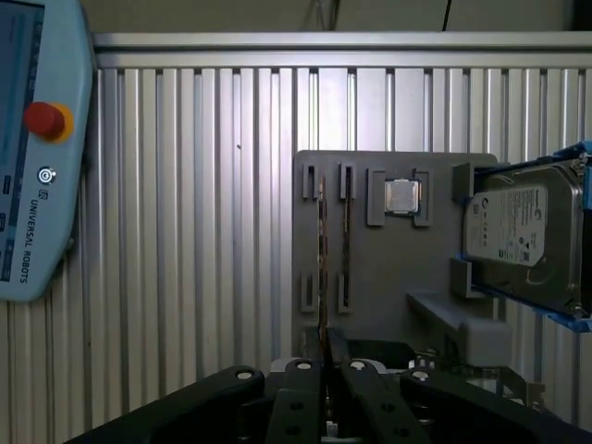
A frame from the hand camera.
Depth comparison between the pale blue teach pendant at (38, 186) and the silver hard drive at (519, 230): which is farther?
The pale blue teach pendant.
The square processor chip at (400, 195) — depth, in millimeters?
Roughly 360 mm.
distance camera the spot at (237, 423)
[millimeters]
Roughly 99 mm.
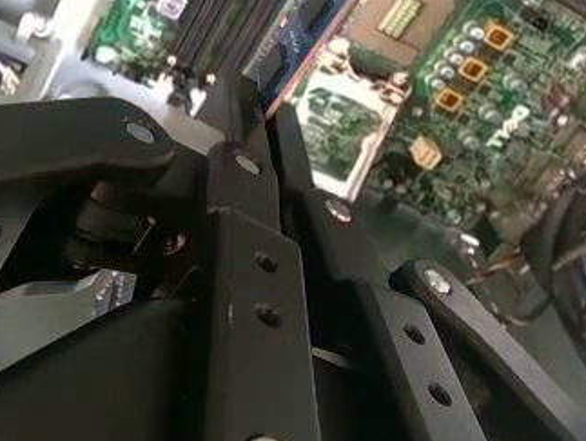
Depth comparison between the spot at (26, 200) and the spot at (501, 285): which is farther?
The spot at (501, 285).
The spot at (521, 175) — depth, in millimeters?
Roughly 390 mm.
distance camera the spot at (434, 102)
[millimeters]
Roughly 357 mm.
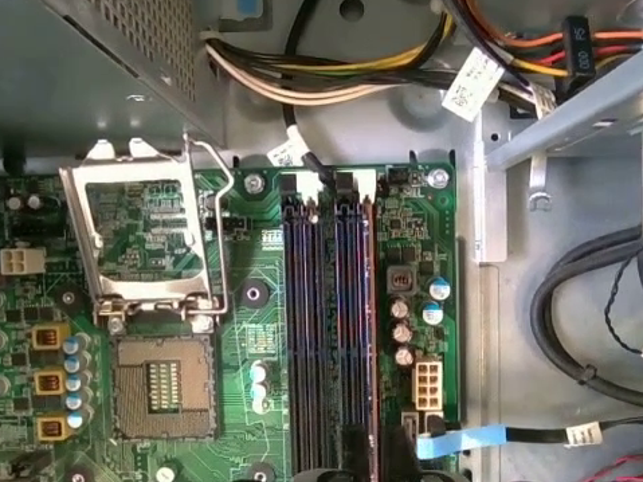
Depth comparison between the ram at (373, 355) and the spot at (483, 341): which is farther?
The spot at (483, 341).
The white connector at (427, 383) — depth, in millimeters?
Roughly 197 mm.
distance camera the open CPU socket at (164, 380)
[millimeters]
Roughly 212 mm.
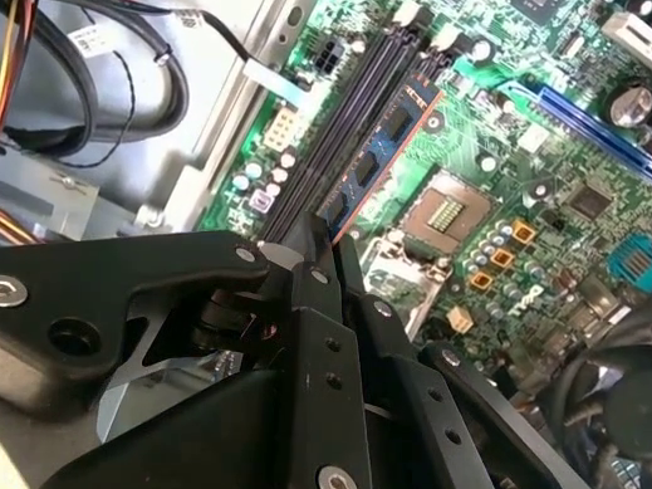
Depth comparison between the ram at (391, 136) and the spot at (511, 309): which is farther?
The spot at (511, 309).
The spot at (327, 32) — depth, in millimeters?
Roughly 236 mm.
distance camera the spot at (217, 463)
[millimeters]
Roughly 64 mm.
